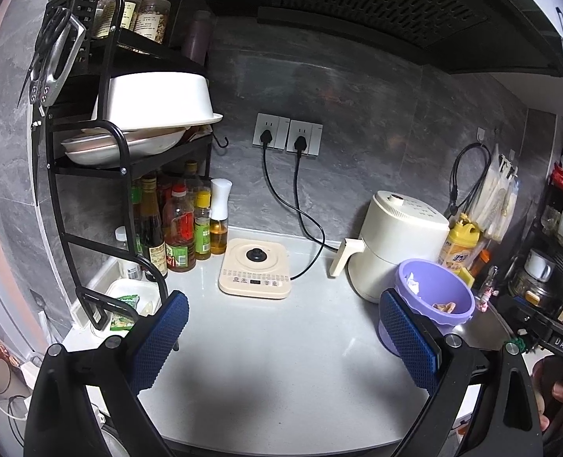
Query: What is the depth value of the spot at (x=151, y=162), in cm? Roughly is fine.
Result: 28 cm
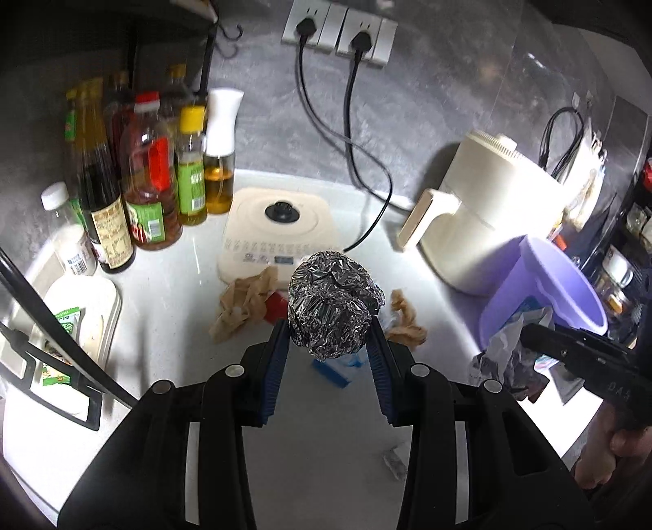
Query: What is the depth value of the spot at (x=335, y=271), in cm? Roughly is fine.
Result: 12 cm
